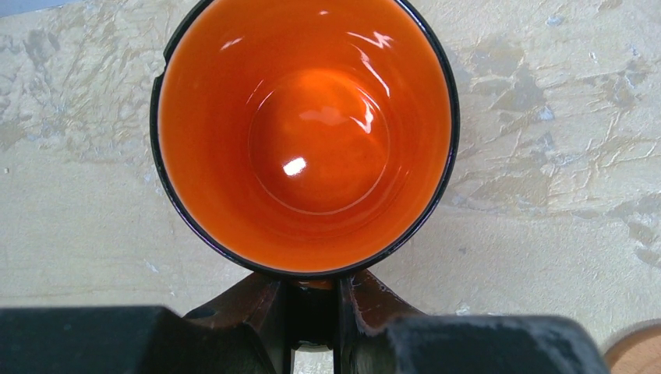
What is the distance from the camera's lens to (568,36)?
18.3cm

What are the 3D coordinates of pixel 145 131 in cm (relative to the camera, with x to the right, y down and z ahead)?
(-11.5, -3.6, 20.1)

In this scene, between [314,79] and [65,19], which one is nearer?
[314,79]

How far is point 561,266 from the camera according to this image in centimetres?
17.6

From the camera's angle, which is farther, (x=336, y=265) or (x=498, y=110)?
(x=498, y=110)

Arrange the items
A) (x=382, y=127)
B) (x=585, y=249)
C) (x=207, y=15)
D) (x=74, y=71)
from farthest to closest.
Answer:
1. (x=74, y=71)
2. (x=585, y=249)
3. (x=382, y=127)
4. (x=207, y=15)

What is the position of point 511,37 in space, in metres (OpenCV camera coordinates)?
(0.099, -0.086, 0.186)

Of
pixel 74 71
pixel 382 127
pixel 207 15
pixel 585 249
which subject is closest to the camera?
pixel 207 15

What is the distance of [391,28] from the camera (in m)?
0.099

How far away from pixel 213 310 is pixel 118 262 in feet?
0.532

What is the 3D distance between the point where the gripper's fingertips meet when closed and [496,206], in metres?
0.102

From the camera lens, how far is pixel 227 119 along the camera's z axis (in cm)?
12.4

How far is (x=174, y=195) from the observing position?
9.4 centimetres

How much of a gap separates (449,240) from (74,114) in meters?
0.237

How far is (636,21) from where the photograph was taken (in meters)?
0.181

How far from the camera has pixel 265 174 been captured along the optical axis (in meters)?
0.140

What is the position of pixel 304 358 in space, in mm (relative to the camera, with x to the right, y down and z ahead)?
(-17, 93, 184)

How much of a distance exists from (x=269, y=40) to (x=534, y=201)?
0.156m

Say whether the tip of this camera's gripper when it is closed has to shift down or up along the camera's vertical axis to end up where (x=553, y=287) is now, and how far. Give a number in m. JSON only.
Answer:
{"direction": "down", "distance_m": 0.027}

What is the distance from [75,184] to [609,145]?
0.308 metres

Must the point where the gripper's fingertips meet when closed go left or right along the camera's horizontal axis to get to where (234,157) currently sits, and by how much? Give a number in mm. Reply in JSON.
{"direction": "left", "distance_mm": 31}

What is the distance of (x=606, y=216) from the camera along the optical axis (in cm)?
17.5

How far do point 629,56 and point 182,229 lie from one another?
0.877ft

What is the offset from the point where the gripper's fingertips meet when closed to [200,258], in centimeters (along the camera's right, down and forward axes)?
(-7.0, 1.4, 4.4)

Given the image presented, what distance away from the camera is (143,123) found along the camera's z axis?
20.1cm

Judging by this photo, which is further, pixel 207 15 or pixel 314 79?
pixel 314 79

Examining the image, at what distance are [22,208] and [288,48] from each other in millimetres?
205
